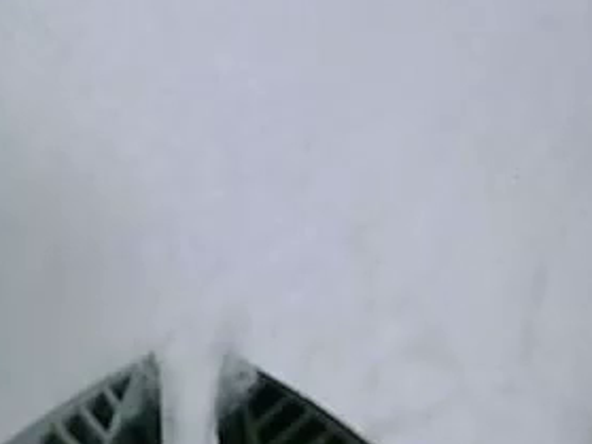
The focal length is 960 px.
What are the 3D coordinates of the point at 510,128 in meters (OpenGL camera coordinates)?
(0.057, 0.025, -0.261)

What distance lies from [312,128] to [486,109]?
4.8cm

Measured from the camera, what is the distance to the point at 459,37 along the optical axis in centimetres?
27.3

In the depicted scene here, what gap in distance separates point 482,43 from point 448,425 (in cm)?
11.0

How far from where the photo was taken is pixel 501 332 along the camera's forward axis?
0.772 feet

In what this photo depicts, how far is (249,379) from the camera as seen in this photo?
127mm

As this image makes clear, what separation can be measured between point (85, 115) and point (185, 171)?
0.031m

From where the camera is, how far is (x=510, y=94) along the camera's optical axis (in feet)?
0.873

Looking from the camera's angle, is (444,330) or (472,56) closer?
(444,330)

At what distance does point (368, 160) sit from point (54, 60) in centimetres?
8.8

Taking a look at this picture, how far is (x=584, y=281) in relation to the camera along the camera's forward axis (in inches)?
9.60

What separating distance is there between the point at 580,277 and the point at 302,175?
73mm

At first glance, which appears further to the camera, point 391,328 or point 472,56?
point 472,56

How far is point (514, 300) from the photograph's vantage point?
23.9cm

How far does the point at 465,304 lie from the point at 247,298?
0.174 feet

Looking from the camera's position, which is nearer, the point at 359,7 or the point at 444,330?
the point at 444,330

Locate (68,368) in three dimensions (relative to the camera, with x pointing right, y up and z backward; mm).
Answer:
(-52, -34, -217)

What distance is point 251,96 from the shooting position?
25.6cm

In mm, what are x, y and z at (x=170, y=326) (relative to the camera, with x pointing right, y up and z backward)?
(-30, -25, -225)

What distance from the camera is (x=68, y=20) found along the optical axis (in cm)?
26.0

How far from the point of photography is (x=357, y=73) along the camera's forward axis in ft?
0.864
